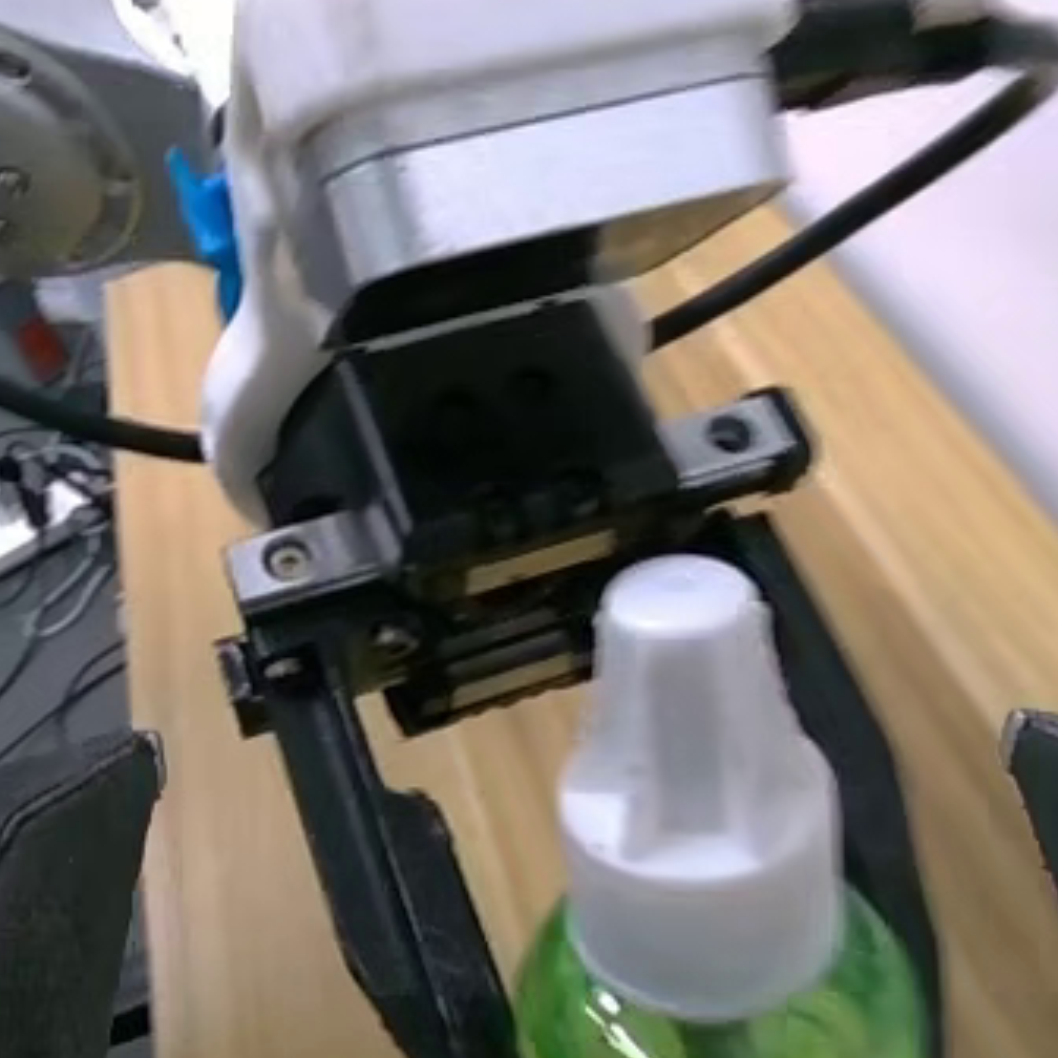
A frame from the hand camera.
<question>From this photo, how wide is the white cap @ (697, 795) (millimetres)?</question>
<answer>24 mm</answer>
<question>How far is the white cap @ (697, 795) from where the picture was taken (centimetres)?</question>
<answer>10.6 cm</answer>
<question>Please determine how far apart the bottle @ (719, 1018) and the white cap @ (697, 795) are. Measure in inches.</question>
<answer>1.0 in</answer>
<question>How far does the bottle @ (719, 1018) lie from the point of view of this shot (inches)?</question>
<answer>4.5 in</answer>
